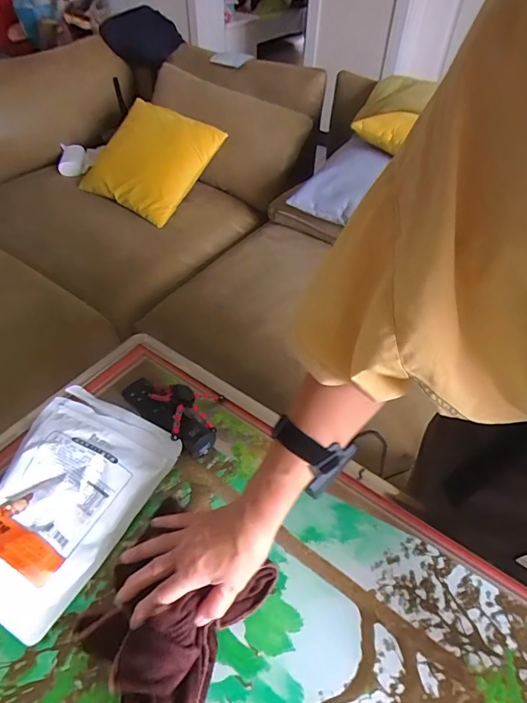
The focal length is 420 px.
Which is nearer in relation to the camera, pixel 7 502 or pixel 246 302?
pixel 7 502

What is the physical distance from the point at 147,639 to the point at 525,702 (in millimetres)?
349

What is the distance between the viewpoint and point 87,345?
4.408 ft

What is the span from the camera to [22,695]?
15.04 inches

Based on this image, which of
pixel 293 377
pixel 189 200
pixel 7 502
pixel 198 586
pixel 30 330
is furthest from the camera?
pixel 189 200

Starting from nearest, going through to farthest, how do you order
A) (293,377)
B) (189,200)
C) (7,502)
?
(7,502) < (293,377) < (189,200)

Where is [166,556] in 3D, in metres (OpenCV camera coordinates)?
(-0.095, 0.200, 0.413)

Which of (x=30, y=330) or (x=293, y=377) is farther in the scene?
(x=30, y=330)

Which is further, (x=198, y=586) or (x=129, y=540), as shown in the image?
(x=129, y=540)

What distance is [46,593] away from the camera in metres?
0.422

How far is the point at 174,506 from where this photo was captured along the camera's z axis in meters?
0.482

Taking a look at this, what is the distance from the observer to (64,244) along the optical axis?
1.481m

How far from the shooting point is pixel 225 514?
0.410 m

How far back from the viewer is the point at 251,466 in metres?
0.538

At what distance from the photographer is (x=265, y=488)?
388 mm

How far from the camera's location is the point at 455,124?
0.694ft

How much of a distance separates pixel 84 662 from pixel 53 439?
0.225 m

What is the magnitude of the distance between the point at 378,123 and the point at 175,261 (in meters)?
0.796

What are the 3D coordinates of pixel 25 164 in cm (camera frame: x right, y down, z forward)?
(-130.8, -103.0, 232.8)

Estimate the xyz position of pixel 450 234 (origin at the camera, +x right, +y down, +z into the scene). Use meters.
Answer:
(0.103, -0.065, 0.234)

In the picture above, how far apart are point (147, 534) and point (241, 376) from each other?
24.69 inches

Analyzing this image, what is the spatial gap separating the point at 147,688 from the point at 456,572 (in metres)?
0.326

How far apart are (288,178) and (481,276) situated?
1655 millimetres
